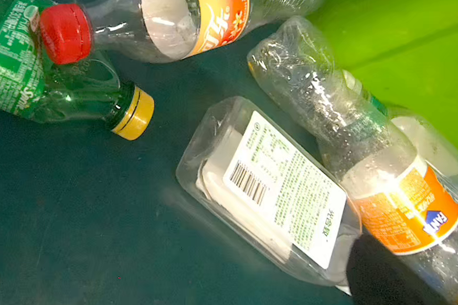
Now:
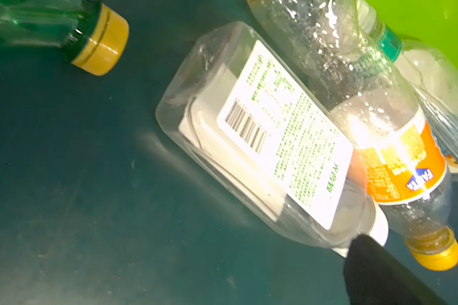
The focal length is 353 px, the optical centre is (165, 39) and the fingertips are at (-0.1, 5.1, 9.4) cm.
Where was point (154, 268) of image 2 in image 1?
out of view
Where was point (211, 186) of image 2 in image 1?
[226, 233]
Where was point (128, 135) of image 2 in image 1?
[154, 189]
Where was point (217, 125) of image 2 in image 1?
[223, 183]
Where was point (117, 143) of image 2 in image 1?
[145, 196]
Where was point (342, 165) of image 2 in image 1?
[337, 212]
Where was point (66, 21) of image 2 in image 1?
[108, 99]
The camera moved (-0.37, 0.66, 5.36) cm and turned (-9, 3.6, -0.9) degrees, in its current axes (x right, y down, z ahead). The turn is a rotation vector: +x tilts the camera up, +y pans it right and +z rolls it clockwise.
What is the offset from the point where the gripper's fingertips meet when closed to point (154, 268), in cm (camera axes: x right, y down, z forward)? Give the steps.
Match in image 1: out of view, so can't triangulate
Depth ≈ 17.6 cm
Right of the camera ≈ -0.5 cm
Down from the camera ≈ 10.6 cm
Offset = (right, down, depth) − fingertips = (-0.5, 10.6, 17.6) − (-0.1, 5.1, 9.4) = (-0.4, 5.5, 8.2) cm
Between the fingers? no
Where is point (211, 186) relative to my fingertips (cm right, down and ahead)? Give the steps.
Match in image 1: (226, 233)
Lens distortion: small, but non-square pixels can throw off triangulation
Depth ≈ 20.1 cm
Right of the camera ≈ 2.6 cm
Down from the camera ≈ 7.8 cm
Offset = (right, down, depth) − fingertips = (2.6, 7.8, 20.1) − (-0.1, 5.1, 9.4) = (2.7, 2.7, 10.7) cm
Between the fingers? no
